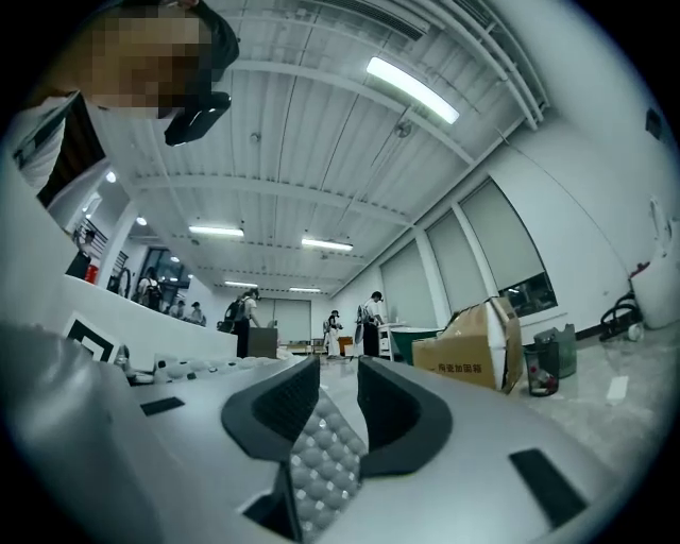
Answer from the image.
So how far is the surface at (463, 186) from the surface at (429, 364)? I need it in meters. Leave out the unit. 2.97
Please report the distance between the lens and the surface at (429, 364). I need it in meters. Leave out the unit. 1.16
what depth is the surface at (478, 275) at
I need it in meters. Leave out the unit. 2.15
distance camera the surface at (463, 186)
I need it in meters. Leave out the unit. 2.23
